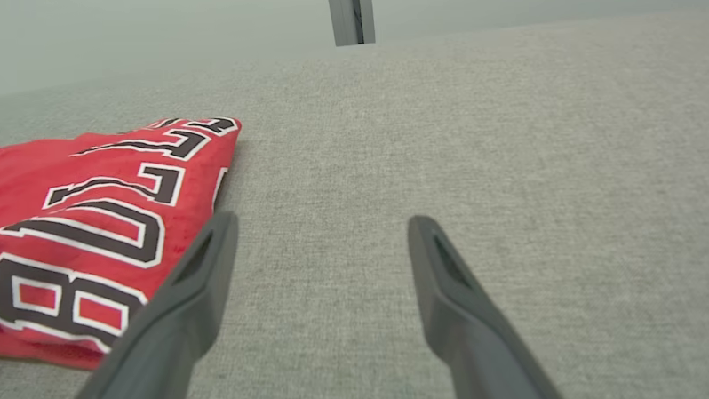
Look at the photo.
At what distance from the camera does the spot at pixel (292,291) appear?
A. 82 mm B. 174 mm C. 38 mm
B
Give me the direct distance from the spot at pixel (7,259) to the spot at pixel (313,293).
A. 111 mm B. 60 mm C. 33 mm D. 18 mm
A
Depth reading at the spot at pixel (335,41)?
A. 1358 mm B. 681 mm
B
